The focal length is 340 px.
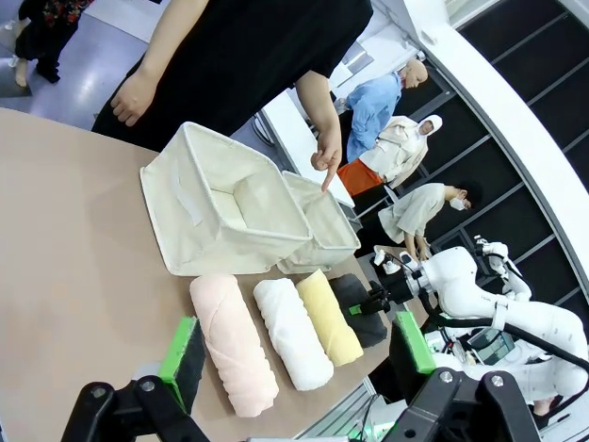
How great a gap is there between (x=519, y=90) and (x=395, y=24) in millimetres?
1748

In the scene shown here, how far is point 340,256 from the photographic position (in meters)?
0.91

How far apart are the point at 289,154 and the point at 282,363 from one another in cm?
96.9

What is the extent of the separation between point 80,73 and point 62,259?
178.0cm

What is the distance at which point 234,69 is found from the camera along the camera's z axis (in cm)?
67.6

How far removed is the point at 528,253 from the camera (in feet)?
11.55

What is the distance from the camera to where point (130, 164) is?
22.03 inches

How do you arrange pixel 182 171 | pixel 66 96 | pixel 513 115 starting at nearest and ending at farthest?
pixel 182 171
pixel 66 96
pixel 513 115

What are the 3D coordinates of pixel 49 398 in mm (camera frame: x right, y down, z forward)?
(-248, 177, 248)

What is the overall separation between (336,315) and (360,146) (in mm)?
1553

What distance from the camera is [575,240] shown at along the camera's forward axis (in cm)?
303.3

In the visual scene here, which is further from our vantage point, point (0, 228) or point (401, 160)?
point (401, 160)

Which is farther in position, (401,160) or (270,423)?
(401,160)

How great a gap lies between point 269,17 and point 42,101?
1333 mm

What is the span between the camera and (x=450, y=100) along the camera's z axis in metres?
3.85

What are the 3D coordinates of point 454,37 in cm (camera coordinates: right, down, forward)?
(205.9, -237.4, 362.9)

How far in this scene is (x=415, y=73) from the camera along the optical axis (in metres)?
1.85

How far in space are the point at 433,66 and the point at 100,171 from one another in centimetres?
443.0

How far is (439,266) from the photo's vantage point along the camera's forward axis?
2.599 feet

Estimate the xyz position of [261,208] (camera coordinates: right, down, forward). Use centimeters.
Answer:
(-7.2, -2.7, 74.9)

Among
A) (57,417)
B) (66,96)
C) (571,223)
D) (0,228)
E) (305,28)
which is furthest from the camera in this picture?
(571,223)

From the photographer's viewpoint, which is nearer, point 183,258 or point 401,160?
point 183,258

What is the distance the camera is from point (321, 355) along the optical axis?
1.874 feet
